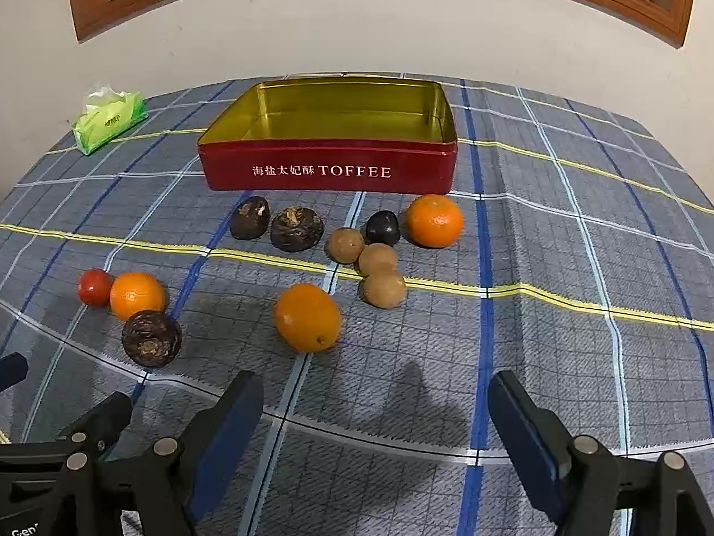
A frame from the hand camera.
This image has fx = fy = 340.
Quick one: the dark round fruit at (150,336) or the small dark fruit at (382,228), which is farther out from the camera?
the small dark fruit
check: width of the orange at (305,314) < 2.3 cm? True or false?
false
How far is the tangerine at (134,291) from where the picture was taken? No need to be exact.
approximately 18 cm
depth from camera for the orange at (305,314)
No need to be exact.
approximately 18 cm
